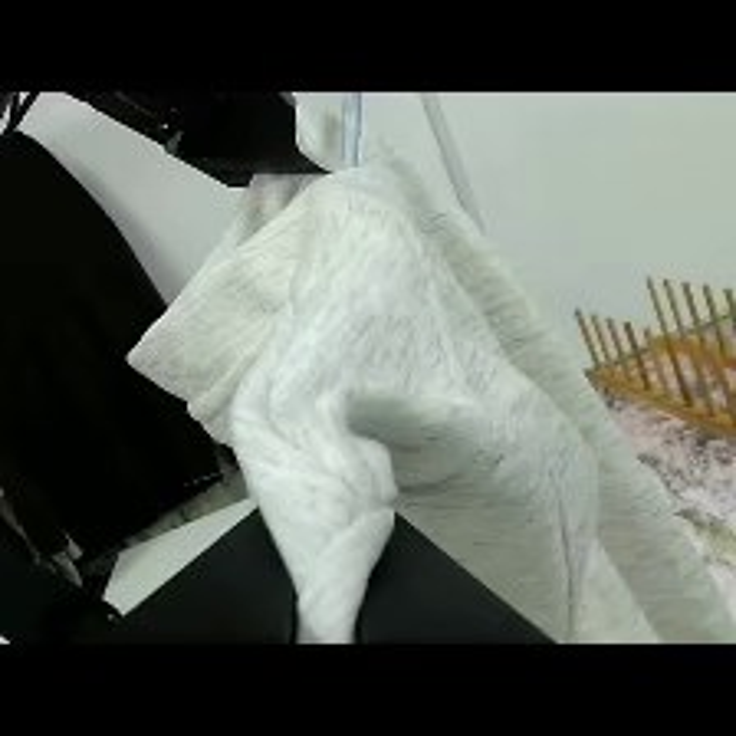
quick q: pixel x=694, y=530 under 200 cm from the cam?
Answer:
yes
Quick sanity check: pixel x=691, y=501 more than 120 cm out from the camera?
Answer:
no
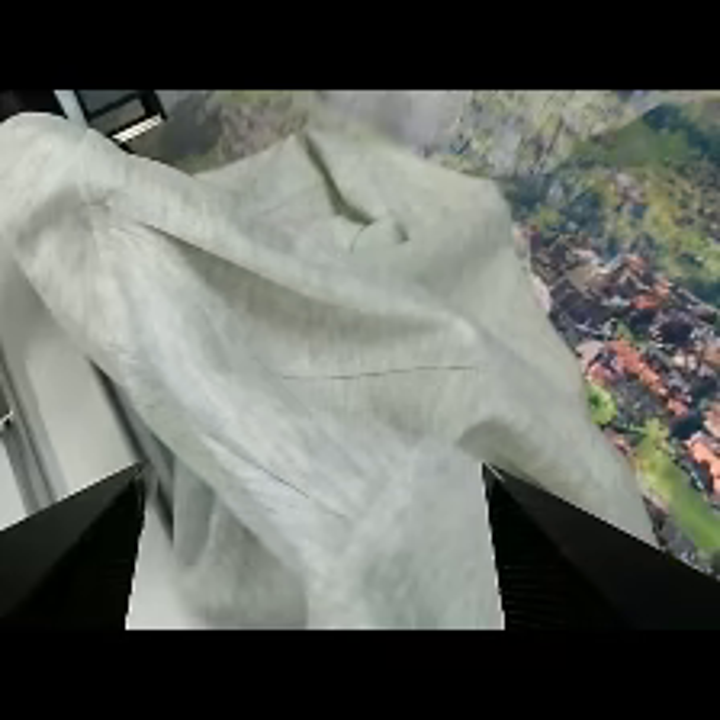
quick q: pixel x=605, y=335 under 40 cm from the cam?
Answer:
no
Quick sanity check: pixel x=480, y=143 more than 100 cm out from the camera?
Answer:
no
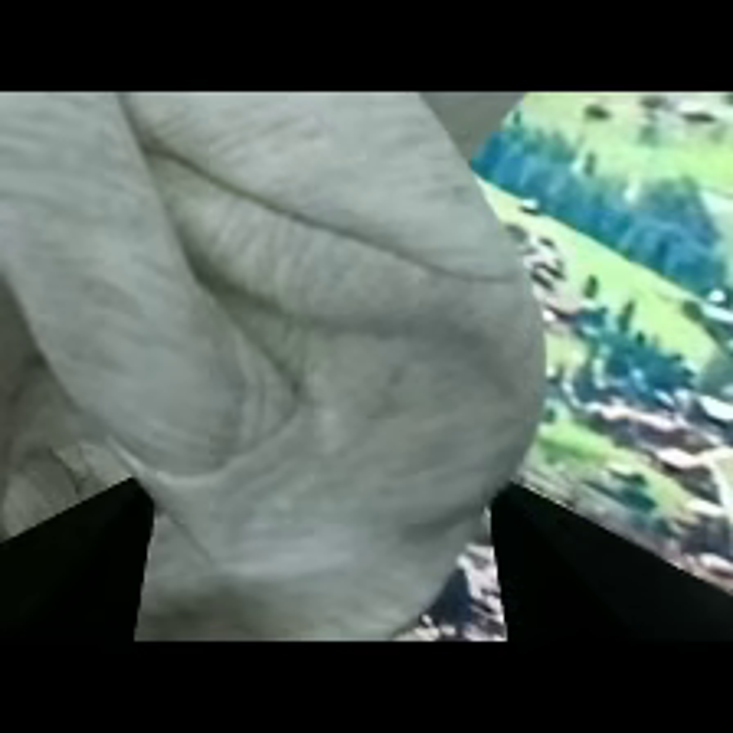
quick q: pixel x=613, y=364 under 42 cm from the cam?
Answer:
yes
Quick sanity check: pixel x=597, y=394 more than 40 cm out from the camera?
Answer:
no
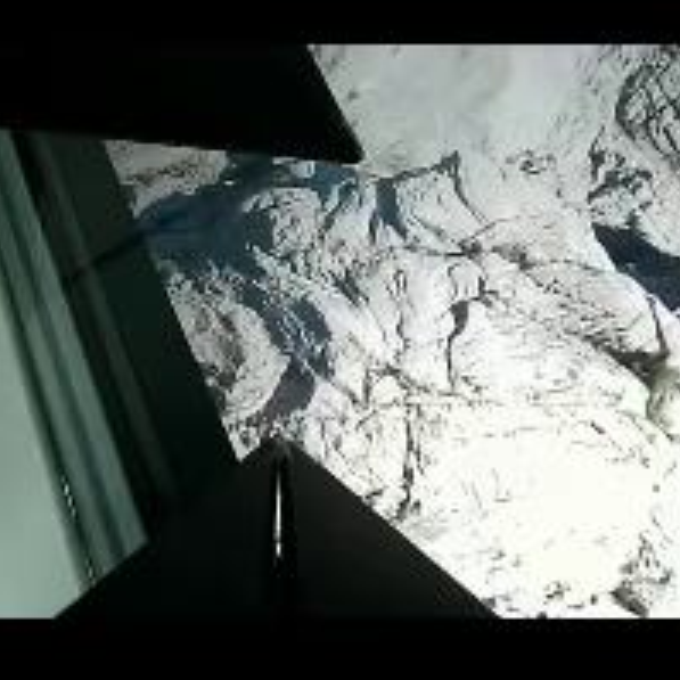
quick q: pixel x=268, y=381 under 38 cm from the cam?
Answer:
no
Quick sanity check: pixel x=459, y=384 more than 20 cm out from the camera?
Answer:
yes
